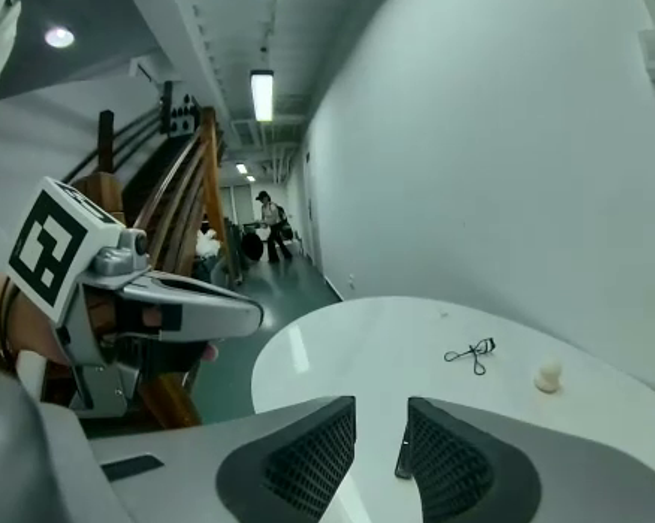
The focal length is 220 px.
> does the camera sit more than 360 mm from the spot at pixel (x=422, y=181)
yes
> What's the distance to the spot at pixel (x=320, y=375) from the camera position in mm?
approximately 382 mm
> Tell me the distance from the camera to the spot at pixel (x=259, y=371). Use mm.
approximately 415 mm
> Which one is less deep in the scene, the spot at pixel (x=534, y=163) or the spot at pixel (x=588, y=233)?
the spot at pixel (x=588, y=233)
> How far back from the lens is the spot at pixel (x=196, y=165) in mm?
approximately 2119 mm
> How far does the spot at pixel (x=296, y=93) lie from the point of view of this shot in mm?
approximately 2544 mm
